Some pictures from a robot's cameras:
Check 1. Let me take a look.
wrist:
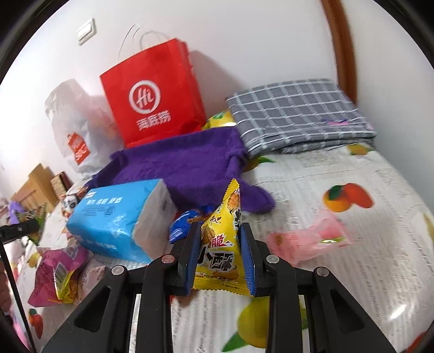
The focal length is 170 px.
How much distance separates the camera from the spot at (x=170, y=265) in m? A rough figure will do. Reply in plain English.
The estimated depth of the spot at (x=170, y=265) from the camera is 0.07 metres.
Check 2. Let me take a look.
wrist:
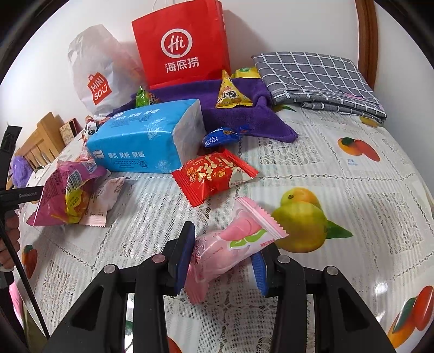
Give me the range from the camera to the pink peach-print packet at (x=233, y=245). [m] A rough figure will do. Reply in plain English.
The depth of the pink peach-print packet at (x=233, y=245) is 0.10 metres.
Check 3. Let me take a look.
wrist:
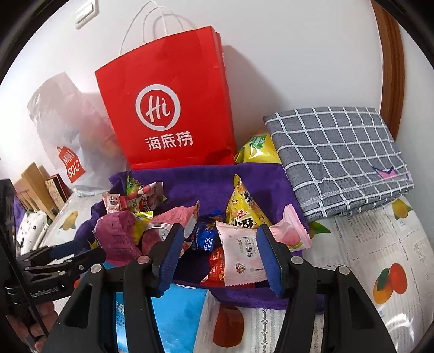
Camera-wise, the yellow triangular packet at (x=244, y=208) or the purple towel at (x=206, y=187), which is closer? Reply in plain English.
In this photo, of the yellow triangular packet at (x=244, y=208) and the purple towel at (x=206, y=187), the one closer to the camera is the yellow triangular packet.
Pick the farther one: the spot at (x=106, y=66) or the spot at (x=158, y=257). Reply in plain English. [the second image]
Of the two, the spot at (x=106, y=66) and the spot at (x=158, y=257), the farther is the spot at (x=106, y=66).
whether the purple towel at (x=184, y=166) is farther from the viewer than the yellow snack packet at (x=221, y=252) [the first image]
Yes.
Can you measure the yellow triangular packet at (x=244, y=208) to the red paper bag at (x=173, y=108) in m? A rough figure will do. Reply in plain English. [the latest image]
Between the yellow triangular packet at (x=244, y=208) and the red paper bag at (x=173, y=108), the distance is 0.19 metres.
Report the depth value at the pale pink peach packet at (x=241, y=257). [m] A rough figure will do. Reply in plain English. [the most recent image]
The pale pink peach packet at (x=241, y=257) is at a depth of 0.15 metres.
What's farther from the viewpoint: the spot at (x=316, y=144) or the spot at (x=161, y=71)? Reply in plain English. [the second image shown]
Given the spot at (x=316, y=144) and the spot at (x=161, y=71), the farther one from the lens is the spot at (x=161, y=71).
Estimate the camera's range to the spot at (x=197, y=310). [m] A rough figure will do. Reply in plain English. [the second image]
Looking through the camera, the spot at (x=197, y=310) is about 0.09 metres away.
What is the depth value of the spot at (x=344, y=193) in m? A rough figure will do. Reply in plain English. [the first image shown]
The estimated depth of the spot at (x=344, y=193) from the camera is 0.18 metres.
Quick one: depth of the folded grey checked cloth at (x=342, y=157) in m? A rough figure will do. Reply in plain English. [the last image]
The folded grey checked cloth at (x=342, y=157) appears at a camera distance of 0.25 metres.
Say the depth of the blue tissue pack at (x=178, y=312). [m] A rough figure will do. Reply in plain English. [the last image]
The photo places the blue tissue pack at (x=178, y=312) at a depth of 0.10 metres.
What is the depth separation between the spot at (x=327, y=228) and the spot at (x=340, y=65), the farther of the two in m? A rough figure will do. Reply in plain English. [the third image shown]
Relative to the camera, the spot at (x=340, y=65) is deeper than the spot at (x=327, y=228) by 0.04 metres.
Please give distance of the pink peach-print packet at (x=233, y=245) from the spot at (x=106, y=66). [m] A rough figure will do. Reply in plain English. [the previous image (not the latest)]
The estimated distance from the spot at (x=106, y=66) to the pink peach-print packet at (x=233, y=245) is 0.52 metres.
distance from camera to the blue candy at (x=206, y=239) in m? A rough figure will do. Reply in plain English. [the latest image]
The camera sees the blue candy at (x=206, y=239) at a depth of 0.19 metres.
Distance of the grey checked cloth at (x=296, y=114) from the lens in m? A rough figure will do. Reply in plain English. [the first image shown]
The photo places the grey checked cloth at (x=296, y=114) at a depth of 0.33 metres.
